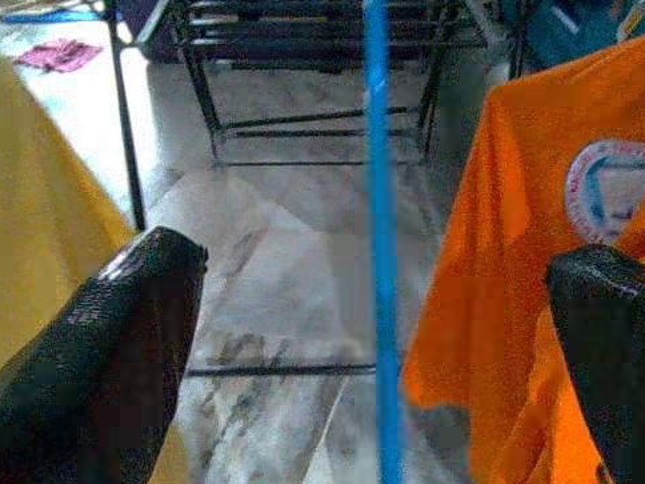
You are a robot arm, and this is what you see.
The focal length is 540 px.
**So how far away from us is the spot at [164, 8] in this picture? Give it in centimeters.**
I'd estimate 79 cm.

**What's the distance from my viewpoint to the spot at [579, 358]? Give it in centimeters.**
I'd estimate 9 cm.

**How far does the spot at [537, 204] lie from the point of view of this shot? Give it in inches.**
Its depth is about 15 in.

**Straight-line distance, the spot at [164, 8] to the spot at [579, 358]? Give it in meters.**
The distance is about 0.83 m.

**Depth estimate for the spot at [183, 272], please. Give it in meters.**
Close to 0.09 m.

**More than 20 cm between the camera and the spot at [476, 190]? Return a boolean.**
True

